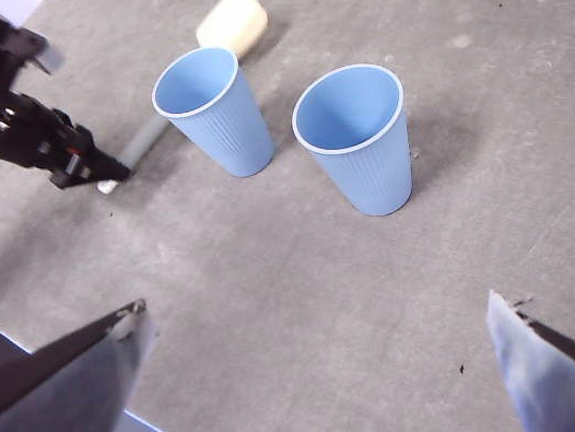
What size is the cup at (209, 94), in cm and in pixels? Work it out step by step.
Real size ≈ 12.1 cm
Edges: (171, 62), (274, 149)
Apparent size = √((274 − 171)² + (149 − 62)²) = 135 px
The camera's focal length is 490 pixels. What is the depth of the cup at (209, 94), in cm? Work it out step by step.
Depth = focal length × real size ÷ apparent size = 490 × 12.1 ÷ 135 = 43.9 cm
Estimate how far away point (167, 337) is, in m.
0.431
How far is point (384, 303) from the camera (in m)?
0.381
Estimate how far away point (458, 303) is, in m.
0.362
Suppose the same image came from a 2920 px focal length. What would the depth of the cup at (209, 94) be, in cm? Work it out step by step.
Depth = focal length × real size ÷ apparent size = 2920 × 12.1 ÷ 135 = 261.7 cm
